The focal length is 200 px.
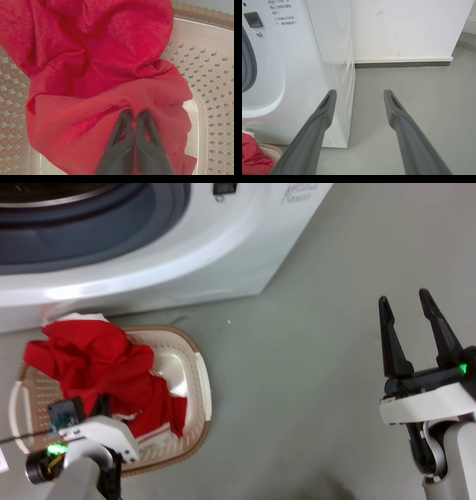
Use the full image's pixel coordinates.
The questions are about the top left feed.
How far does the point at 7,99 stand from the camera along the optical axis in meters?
0.229

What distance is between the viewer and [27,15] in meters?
0.169

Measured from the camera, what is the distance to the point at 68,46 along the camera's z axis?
17.7cm

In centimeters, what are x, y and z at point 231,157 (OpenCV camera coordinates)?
(14.4, 8.9, 24.0)

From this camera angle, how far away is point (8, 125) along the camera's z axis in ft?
0.772

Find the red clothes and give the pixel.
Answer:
[98, 64]

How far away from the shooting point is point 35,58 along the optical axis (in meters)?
0.177

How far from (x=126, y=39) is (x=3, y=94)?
5.72 inches

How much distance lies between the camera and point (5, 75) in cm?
22.1

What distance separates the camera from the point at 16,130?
0.247 m

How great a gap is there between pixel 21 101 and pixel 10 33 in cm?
10.0

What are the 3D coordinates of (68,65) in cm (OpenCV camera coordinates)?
(-4.0, -1.8, 17.9)

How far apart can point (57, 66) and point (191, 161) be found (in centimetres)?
23.3

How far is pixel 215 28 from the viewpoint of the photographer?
0.629 ft
